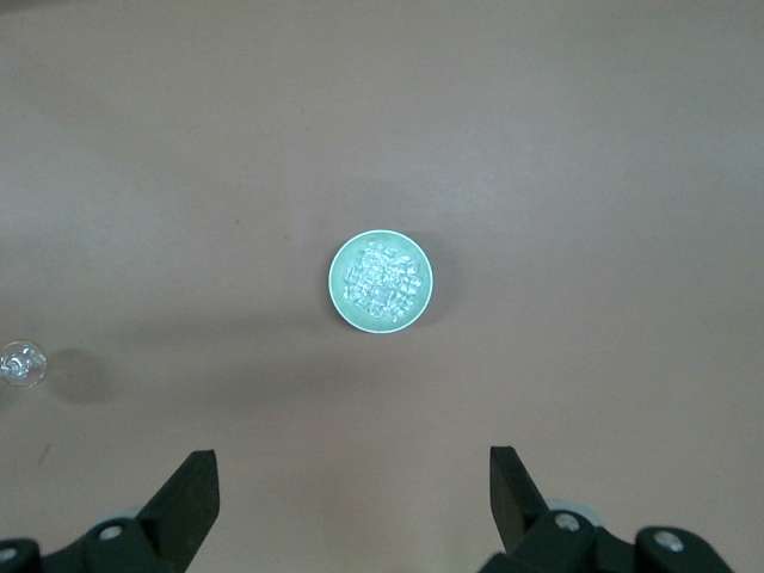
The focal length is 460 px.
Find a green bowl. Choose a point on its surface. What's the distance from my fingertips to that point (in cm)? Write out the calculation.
Where the fingertips would meet: at (354, 456), depth ≈ 16.4 cm
Green bowl: at (349, 256), depth ≈ 61.9 cm
Forward = object depth − fingertip depth = 61.9 − 16.4 = 45.5 cm
Right of the fingertips ≈ -3.7 cm
Down from the fingertips ≈ -10.3 cm
Straight-line distance = √(forward² + right² + down²) = √(45.5² + (-3.7)² + (-10.3)²) = 46.8 cm
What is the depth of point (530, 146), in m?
0.628
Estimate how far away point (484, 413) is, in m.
0.670
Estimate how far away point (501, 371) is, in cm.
66.2
